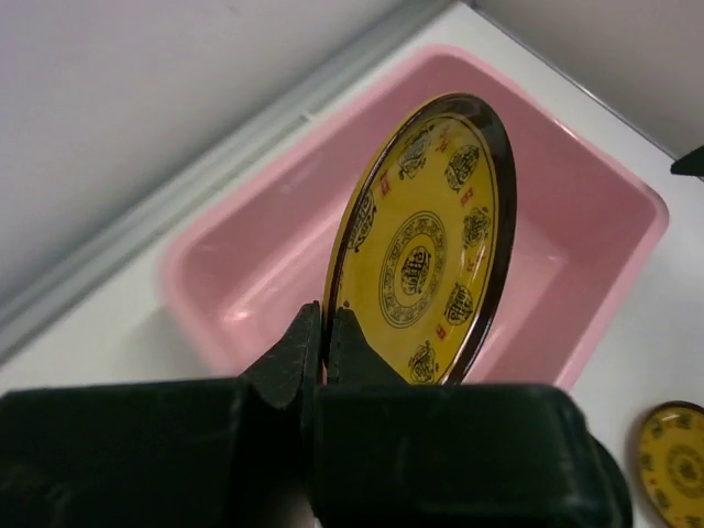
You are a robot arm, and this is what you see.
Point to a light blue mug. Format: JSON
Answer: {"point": null}
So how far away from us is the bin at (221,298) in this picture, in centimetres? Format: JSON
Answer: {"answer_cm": 45.4}
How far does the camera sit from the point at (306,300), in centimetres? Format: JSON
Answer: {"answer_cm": 48.4}
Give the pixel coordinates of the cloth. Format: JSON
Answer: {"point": null}
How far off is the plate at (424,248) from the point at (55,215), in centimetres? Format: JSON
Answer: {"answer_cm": 39.7}
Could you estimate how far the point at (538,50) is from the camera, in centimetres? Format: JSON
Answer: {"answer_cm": 76.7}
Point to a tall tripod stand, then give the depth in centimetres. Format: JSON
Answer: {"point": null, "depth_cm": null}
